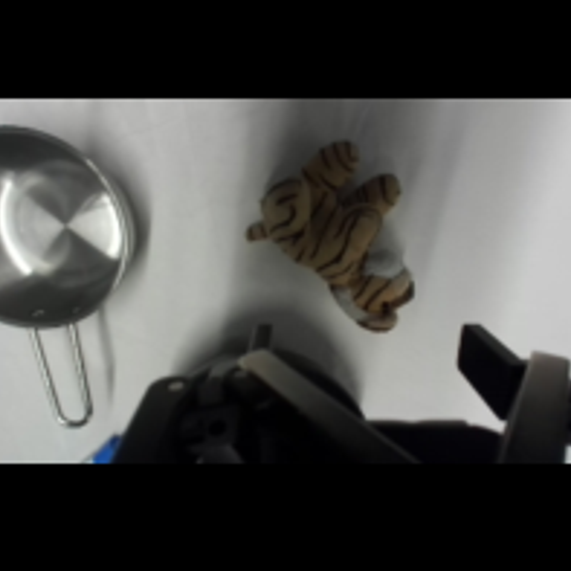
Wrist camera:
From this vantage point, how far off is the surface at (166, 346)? Around 0.312 metres
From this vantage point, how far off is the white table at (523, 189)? Around 0.288 metres
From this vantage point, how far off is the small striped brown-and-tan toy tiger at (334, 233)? Around 0.232 metres
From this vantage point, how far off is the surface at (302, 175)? Around 0.259 metres
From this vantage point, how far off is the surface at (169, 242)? Around 0.290 metres
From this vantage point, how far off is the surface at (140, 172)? Around 0.278 metres
